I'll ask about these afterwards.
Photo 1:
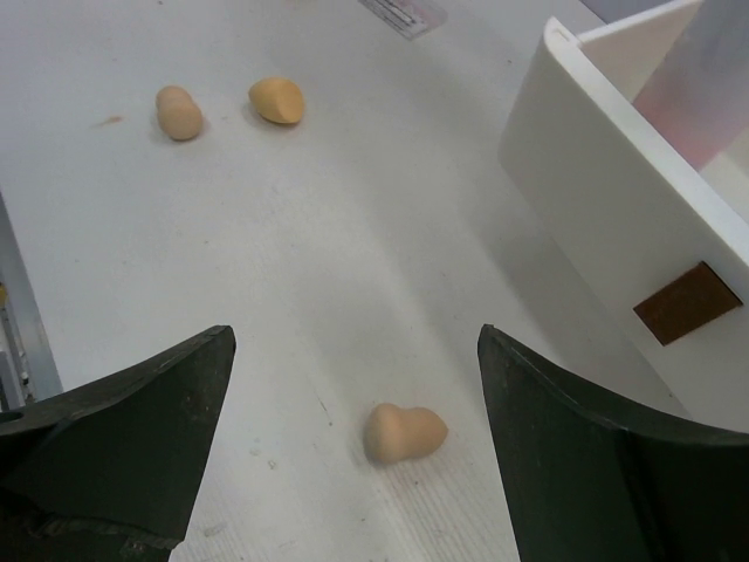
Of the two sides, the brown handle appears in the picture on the right.
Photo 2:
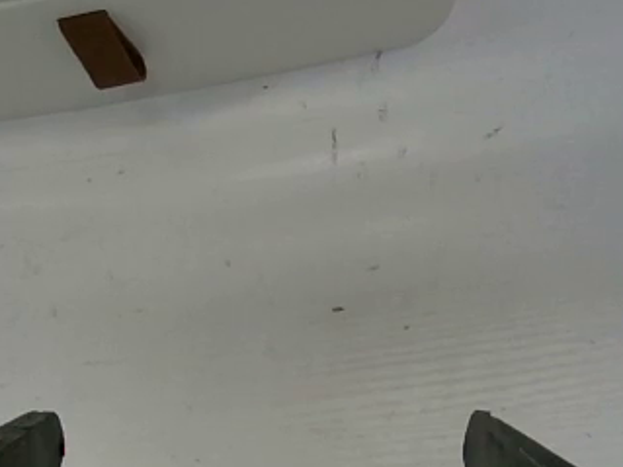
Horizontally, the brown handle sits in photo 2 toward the left.
